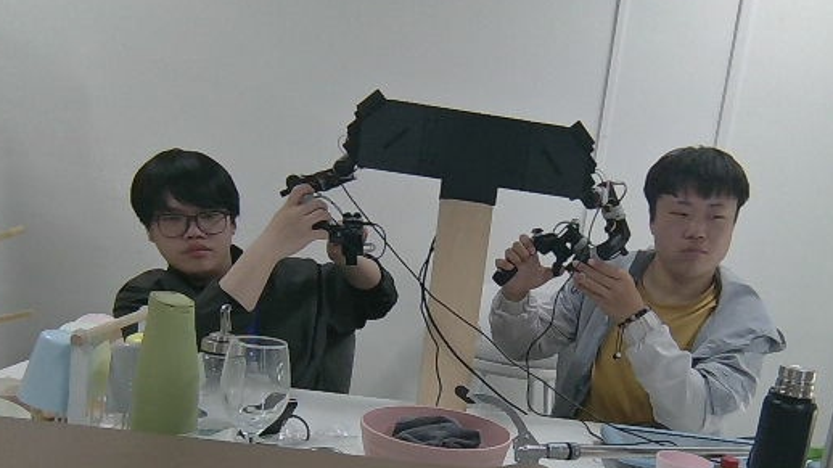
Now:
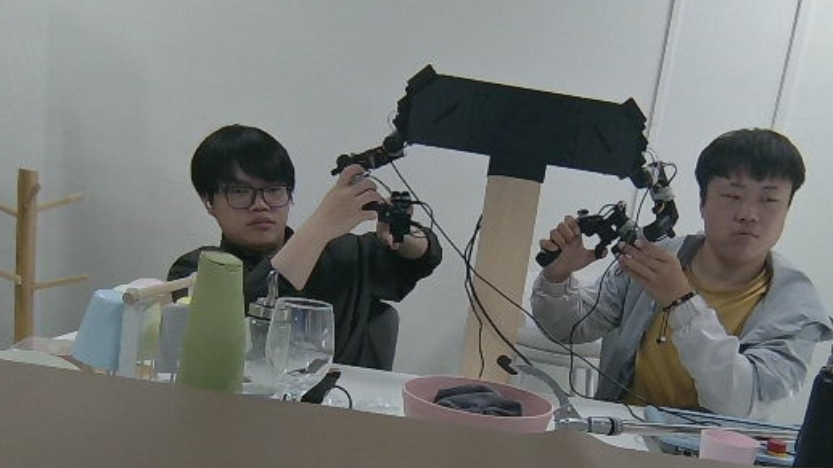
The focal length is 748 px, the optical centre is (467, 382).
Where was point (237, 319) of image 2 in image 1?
[189, 359]
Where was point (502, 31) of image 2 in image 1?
[451, 46]
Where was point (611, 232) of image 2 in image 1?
[566, 250]
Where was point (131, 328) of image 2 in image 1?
[79, 369]
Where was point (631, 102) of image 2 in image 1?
[578, 125]
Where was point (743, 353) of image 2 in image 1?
[696, 367]
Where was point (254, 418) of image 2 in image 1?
[210, 466]
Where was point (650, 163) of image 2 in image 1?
[599, 183]
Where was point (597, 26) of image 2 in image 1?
[545, 41]
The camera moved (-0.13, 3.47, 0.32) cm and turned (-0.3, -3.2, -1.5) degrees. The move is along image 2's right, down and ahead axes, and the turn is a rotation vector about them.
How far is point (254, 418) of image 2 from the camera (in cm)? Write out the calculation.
Same point in image 1: (210, 466)
Lens distortion: small
Corrected for the turn = (210, 466) rotated by (0.3, 3.2, 1.5) degrees = (254, 455)
Parallax in y = 455 − 418 = 37 px
Pixels from centre = 455 − 382 = 73 px
Depth = (focal length × move down − pixels from centre × move ahead) ÷ parallax = (748 × 3.47 − 73 × 0.32) ÷ 37 = (2595.56 − 23.36) ÷ 37 = 2572.2 ÷ 37 = 69.5 cm
